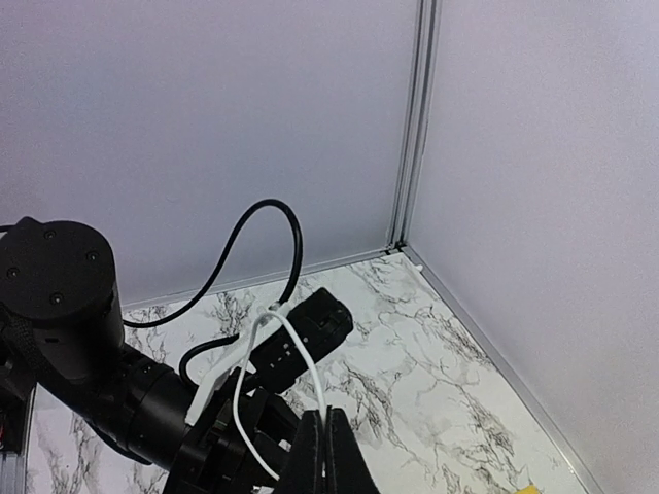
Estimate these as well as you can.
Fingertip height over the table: 0.333 m.
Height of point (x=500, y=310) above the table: 0.052 m.
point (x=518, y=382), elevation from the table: 0.000 m.
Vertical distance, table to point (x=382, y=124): 0.243 m.
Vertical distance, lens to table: 0.431 m.
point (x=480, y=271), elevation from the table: 0.079 m.
